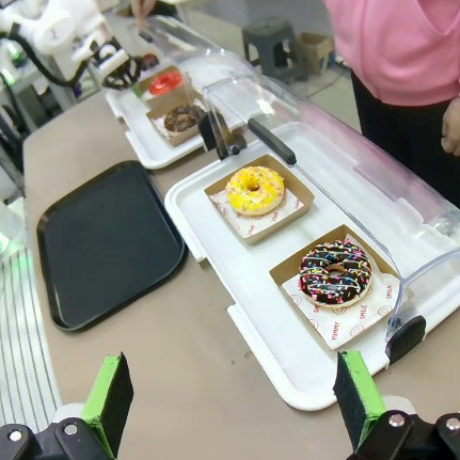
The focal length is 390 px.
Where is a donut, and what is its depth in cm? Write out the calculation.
Position in the image: (336, 268)
Opposite edges: (299, 273), (370, 273)
Apparent size = 370 − 299 = 71 px
Real size ≈ 9.2 cm
Depth = focal length × real size / apparent size = 390 × 9.2 / 71 = 50.5 cm
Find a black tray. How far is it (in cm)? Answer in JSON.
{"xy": [111, 244], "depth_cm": 66.2}
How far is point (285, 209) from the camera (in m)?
0.608
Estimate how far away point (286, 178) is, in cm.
62.6
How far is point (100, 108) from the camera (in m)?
1.004
